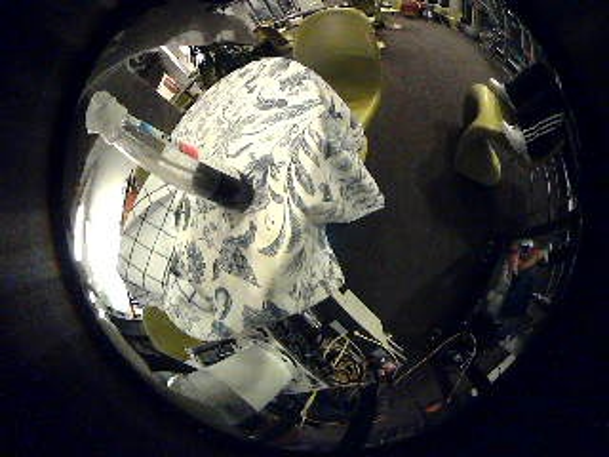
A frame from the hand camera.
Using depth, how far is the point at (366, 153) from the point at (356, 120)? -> 60.9 cm
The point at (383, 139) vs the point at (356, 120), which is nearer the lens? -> the point at (356, 120)
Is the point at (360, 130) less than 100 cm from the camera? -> yes
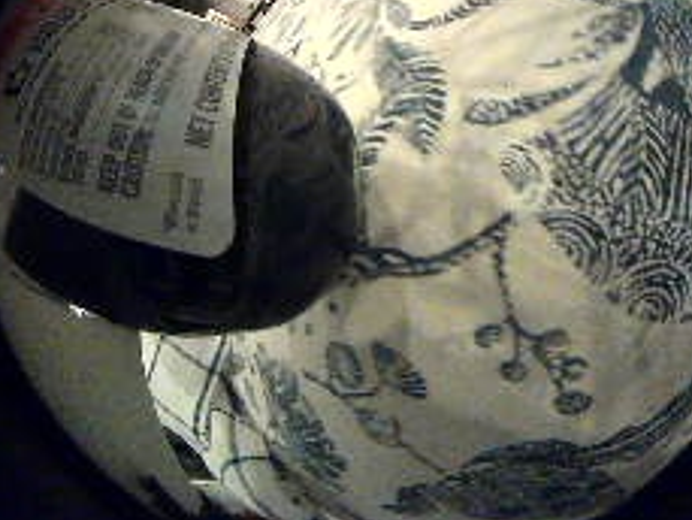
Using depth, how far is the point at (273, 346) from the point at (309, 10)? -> 29.5 cm
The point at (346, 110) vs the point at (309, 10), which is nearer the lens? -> the point at (346, 110)
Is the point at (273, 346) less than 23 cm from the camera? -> yes
